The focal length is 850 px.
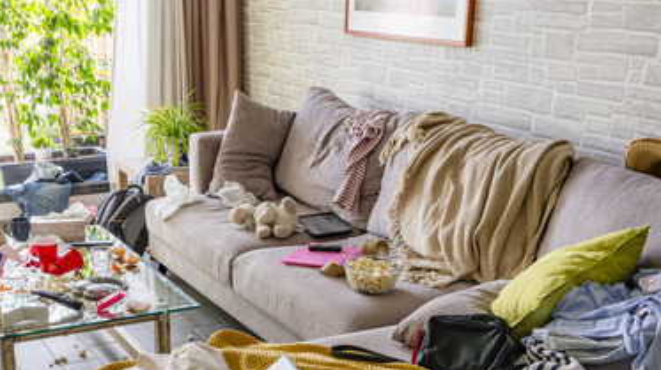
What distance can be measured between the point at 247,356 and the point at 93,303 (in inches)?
32.4

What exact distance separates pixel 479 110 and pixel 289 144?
968 mm

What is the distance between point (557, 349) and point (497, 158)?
1078 mm

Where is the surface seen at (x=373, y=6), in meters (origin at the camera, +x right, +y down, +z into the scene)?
(0.20, -0.86, 4.18)

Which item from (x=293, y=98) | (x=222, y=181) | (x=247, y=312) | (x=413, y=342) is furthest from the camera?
(x=293, y=98)

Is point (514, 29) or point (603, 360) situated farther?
point (514, 29)

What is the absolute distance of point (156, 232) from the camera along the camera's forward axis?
405 centimetres

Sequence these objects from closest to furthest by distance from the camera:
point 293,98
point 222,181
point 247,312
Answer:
point 247,312
point 222,181
point 293,98

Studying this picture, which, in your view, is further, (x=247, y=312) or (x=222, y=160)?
(x=222, y=160)

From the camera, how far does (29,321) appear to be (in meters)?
2.62

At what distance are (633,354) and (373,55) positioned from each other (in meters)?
2.47

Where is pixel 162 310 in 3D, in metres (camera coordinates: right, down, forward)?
(-0.57, 0.43, 2.82)

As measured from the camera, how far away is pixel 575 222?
2836mm

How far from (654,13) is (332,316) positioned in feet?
4.88

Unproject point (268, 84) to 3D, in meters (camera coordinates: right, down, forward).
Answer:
(-0.38, -0.61, 5.18)

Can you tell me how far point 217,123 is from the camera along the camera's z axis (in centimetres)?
534

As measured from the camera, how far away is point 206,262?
11.7ft

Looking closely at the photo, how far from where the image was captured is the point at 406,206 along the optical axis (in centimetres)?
343

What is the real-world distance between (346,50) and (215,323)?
1.62 meters

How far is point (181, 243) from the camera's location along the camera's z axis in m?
3.78

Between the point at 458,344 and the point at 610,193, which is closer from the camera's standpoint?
the point at 458,344

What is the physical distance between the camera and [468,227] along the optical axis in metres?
3.05

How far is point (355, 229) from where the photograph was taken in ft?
12.3
